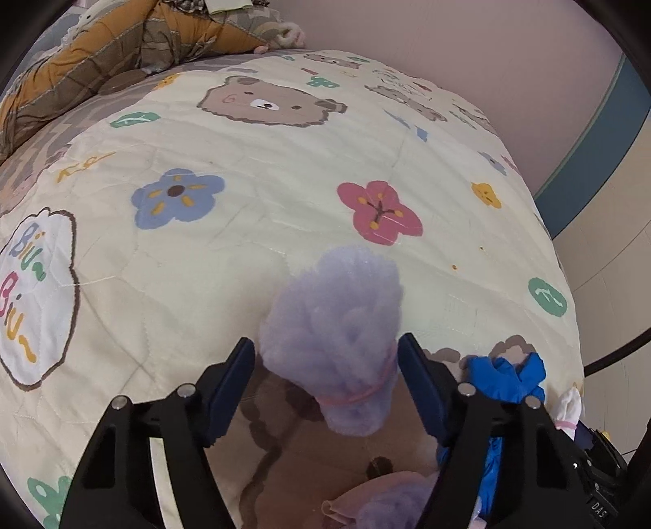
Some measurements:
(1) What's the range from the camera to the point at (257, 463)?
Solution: Roughly 3.7 in.
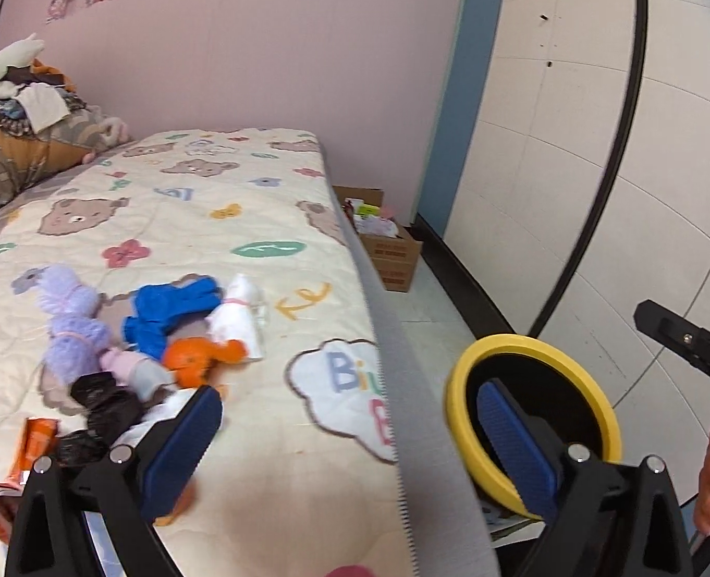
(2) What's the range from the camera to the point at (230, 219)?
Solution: Roughly 20.5 in.
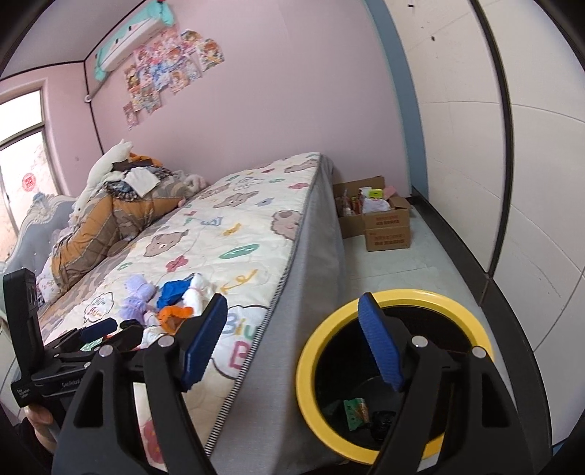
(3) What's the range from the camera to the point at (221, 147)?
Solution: Roughly 66.4 in.
